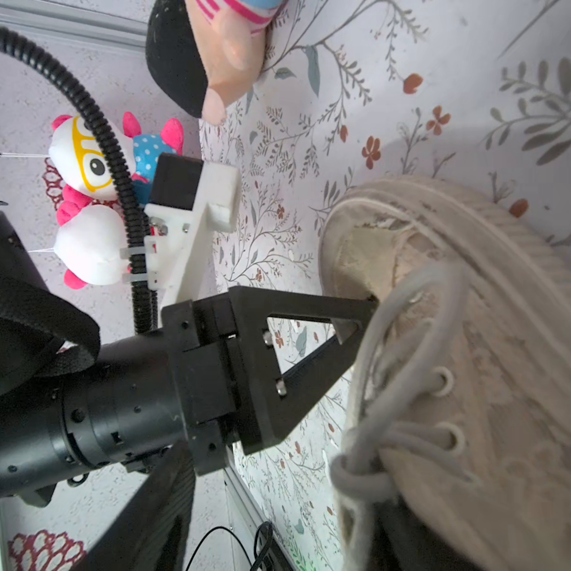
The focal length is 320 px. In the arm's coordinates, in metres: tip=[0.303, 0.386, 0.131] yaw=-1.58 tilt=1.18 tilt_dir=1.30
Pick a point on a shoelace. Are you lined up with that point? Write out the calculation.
Shoelace: at (353, 477)
Going straight down, the gripper lands at: (511, 384)
Gap right in the image ≈ 0.019 m (measured parallel to the ground, though from here the point appears left of the landing spot)
Gap up in the image ≈ 0.008 m (measured parallel to the ground, though from here the point appears below the landing spot)
Image right, in the arm's axes = (cos(yaw), sin(yaw)) = (cos(-1.58), sin(-1.58)) = (-0.009, -1.000)
Image up, in the arm's axes = (-sin(yaw), cos(yaw)) = (1.000, -0.009)
Move = gap right × image right + gap up × image up = 0.019 × (-0.009, -1.000) + 0.008 × (1.000, -0.009) = (0.008, -0.019) m
New position = tip + move = (0.303, 0.386) + (0.008, -0.019) = (0.311, 0.367) m
Length of the move = √(0.008² + (-0.019)²) = 0.021 m
Lined up (within 0.02 m)? 0.021 ≥ 0.02, so no
